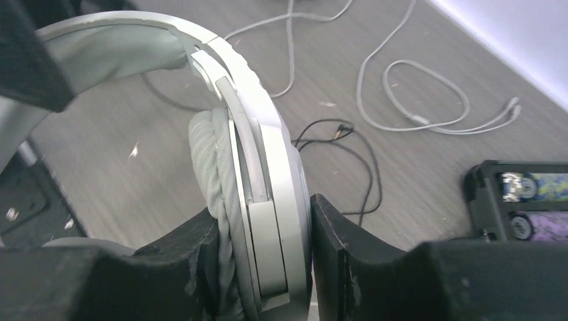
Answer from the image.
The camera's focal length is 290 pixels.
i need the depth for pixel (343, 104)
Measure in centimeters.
Around 45.9 cm.
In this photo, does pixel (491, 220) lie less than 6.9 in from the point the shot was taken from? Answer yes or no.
no
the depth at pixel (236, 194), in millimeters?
Somewhere near 100 mm.
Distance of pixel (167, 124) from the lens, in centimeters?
Estimated at 42.1 cm.
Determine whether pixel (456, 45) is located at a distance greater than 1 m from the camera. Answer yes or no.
no
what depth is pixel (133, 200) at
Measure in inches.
Approximately 14.8 in.
